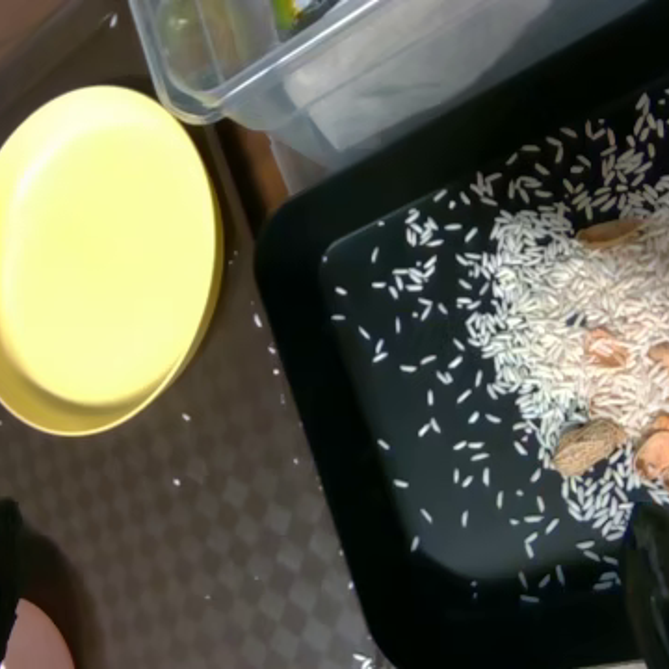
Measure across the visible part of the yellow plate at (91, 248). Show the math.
Physical span ≈ 18.1 cm
Edge pixels: (91, 88), (91, 432)
Apparent span = 432 - 88 = 344 px
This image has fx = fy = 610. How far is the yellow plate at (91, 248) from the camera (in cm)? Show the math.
Distance = focal length × physical span / apparent span = 610 × 18.1 / 344 = 32.1 cm
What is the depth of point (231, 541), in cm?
28.6
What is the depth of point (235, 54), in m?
0.228
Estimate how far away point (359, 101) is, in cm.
22.8
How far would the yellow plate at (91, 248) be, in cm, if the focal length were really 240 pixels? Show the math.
Distance = focal length × physical span / apparent span = 240 × 18.1 / 344 = 12.6 cm
